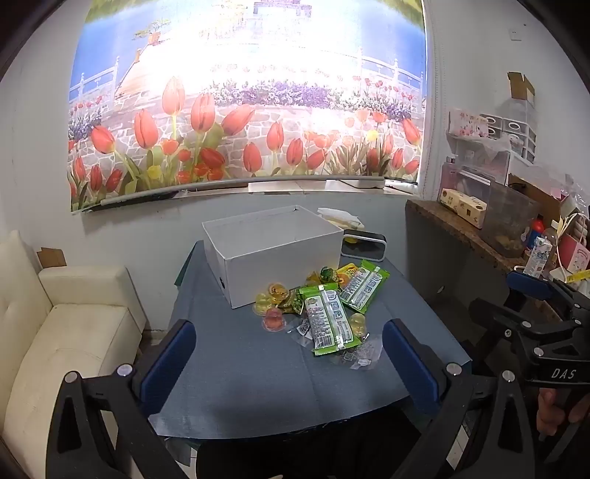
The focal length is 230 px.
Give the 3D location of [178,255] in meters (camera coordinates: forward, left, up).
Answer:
(0.810, 0.440, -0.003)

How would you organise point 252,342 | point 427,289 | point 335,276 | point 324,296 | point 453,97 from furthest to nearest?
point 427,289, point 453,97, point 335,276, point 324,296, point 252,342

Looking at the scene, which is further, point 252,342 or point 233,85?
point 233,85

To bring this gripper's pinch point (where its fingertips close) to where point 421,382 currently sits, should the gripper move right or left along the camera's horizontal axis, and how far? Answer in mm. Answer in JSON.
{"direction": "right", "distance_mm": 51}

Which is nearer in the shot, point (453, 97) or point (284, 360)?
point (284, 360)

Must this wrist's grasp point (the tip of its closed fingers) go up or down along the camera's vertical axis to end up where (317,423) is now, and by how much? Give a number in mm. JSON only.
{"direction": "down", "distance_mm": 202}

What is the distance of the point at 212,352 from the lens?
0.35 meters

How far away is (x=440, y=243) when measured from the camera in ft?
3.41

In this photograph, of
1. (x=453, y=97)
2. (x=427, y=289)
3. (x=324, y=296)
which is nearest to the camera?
(x=324, y=296)

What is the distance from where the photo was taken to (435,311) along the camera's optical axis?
123.9cm

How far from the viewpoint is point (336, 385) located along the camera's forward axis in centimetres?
30.6

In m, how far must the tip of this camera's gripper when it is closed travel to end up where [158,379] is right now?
0.08

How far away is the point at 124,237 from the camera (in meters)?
0.72

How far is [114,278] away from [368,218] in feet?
3.49

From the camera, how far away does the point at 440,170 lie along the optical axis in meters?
0.82

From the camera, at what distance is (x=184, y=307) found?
17.39 inches

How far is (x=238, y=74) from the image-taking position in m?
0.52

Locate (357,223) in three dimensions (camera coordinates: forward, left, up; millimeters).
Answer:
(653, -200, 95)

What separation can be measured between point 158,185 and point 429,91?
1.14 m

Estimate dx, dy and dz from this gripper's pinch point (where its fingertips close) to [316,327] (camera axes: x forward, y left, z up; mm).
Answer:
(243, -44, -89)

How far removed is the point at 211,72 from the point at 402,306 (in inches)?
32.97

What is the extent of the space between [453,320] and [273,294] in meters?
1.35

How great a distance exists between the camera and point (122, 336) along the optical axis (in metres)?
0.67

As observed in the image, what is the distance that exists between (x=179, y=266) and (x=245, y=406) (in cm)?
70.3

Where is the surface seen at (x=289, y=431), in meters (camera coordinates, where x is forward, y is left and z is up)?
(0.242, 0.002, -0.242)

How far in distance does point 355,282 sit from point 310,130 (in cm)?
52.0

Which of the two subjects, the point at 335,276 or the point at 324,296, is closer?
the point at 324,296
